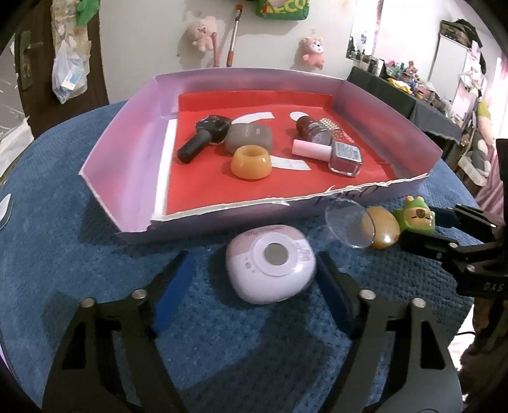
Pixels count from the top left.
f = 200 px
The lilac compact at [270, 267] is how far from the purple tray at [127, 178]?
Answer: ~12.5cm
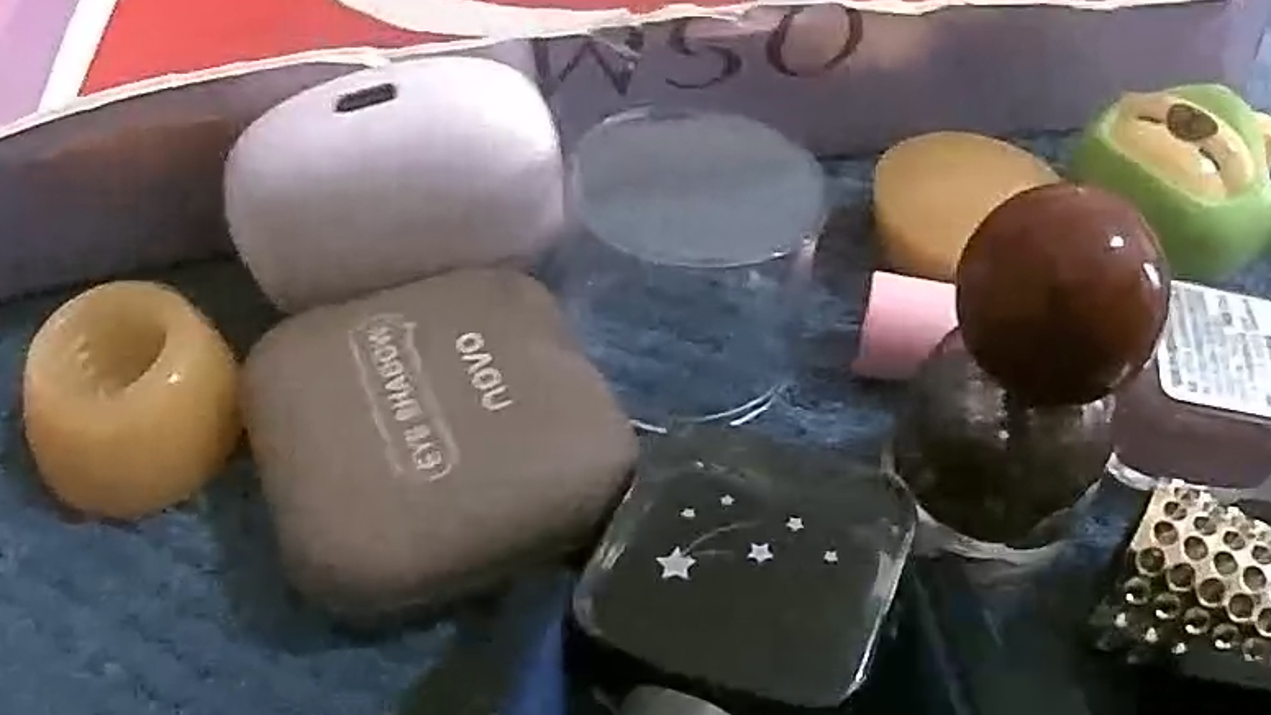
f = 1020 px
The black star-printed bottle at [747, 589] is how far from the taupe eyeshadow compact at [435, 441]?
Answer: ~4.3cm
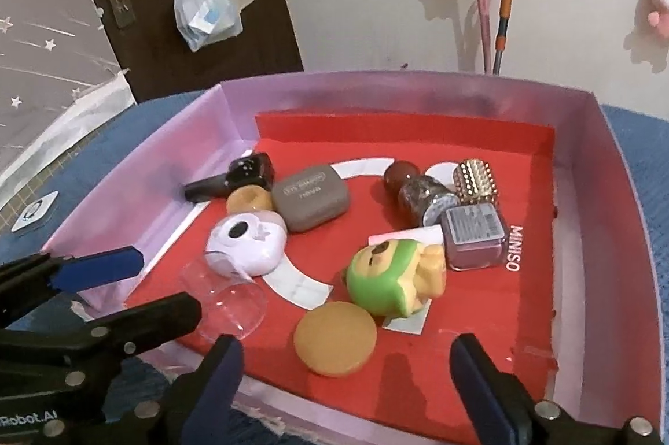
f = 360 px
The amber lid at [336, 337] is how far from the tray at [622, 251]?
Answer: ~13.5cm
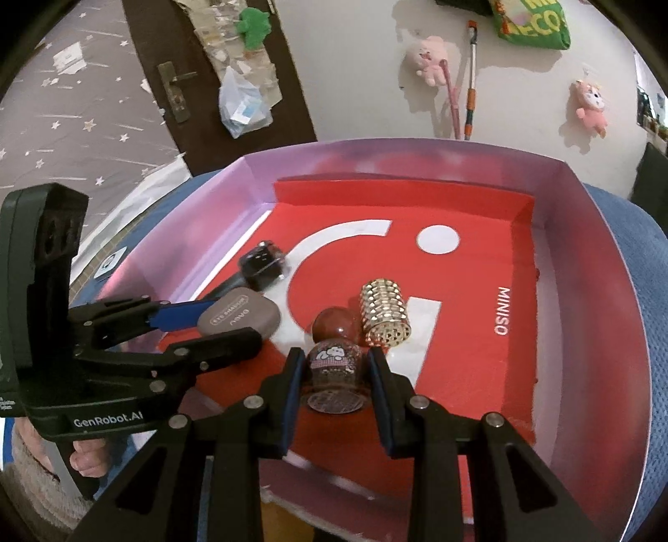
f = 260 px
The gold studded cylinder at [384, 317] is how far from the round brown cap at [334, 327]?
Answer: ~2.5cm
